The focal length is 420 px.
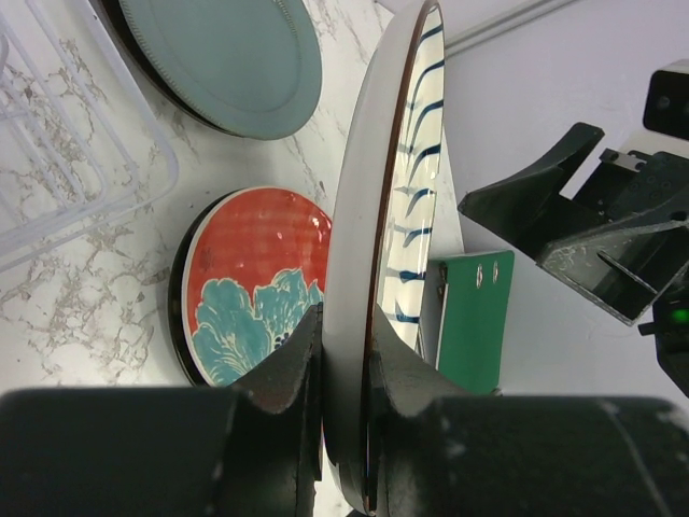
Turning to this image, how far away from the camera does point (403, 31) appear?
113 mm

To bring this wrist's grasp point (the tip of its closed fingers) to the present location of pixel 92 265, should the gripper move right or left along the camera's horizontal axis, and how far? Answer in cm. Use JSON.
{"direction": "left", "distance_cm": 18.6}

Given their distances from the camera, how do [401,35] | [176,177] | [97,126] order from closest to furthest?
[401,35] < [97,126] < [176,177]

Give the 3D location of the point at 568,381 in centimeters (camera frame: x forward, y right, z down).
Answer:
(81.7, 42.6, 23.8)

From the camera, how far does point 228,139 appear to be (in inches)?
16.34

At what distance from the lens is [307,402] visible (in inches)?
2.99

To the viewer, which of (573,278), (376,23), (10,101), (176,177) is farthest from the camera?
(376,23)

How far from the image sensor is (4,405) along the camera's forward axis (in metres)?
0.034

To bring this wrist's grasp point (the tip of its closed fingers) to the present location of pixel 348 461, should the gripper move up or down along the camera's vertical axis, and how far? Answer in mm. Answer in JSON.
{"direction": "down", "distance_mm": 31}

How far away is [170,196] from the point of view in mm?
358

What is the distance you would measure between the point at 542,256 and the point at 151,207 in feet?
0.966

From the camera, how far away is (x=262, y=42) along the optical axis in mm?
433

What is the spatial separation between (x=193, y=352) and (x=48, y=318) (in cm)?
9.6

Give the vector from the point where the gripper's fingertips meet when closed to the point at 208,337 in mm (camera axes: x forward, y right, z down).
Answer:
(188, -113, 44)

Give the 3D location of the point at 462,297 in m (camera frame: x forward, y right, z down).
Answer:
(0.659, 0.174, 0.059)

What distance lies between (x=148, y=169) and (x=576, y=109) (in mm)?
733

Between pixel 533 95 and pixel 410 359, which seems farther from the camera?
pixel 533 95

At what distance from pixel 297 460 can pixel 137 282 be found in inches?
12.15

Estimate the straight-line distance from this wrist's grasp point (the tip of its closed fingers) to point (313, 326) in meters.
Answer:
0.035

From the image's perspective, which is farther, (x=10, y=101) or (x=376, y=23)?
(x=376, y=23)

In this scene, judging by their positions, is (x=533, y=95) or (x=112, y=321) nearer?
(x=112, y=321)

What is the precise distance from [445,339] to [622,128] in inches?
19.02

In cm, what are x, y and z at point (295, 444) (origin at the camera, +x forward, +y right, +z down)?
(6.1, -0.8, 2.7)

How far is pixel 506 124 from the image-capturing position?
83.1 cm

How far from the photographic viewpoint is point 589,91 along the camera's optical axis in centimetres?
74.0

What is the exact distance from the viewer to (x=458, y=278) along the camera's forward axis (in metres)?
0.633

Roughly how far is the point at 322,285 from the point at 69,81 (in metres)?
0.284
